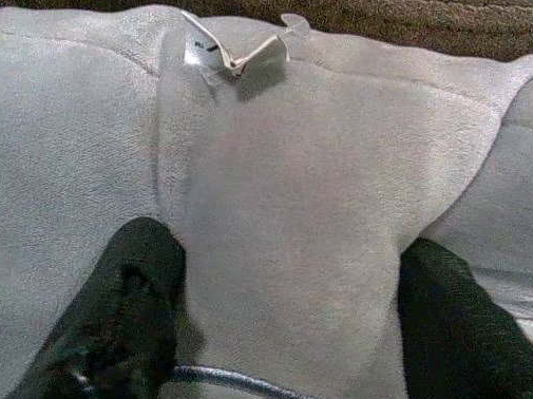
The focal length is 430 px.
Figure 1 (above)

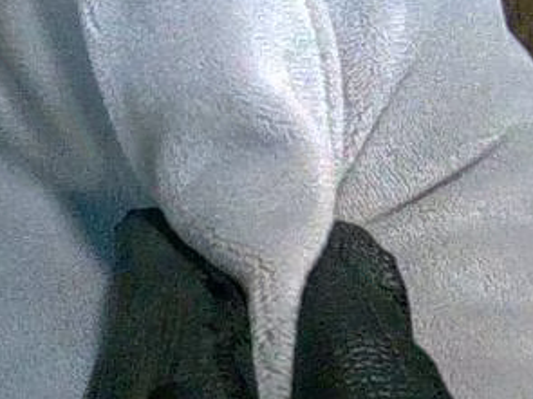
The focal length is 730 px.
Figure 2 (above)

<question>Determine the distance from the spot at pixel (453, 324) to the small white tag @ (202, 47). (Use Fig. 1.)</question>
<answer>78 mm</answer>
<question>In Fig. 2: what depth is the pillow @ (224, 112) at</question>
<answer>80 mm</answer>
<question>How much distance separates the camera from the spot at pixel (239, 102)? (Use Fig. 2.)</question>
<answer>80 mm</answer>
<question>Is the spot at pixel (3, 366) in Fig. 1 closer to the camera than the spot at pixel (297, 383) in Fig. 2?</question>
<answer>no</answer>
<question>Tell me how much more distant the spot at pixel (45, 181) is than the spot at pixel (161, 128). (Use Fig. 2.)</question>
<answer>24 mm</answer>
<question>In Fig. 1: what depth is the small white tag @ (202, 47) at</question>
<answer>100 mm</answer>
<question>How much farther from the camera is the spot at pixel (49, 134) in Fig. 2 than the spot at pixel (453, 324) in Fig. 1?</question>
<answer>30 mm</answer>
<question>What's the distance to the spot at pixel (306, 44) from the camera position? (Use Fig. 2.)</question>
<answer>89 mm</answer>
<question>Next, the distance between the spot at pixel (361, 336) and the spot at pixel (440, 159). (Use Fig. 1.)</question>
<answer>40 mm</answer>
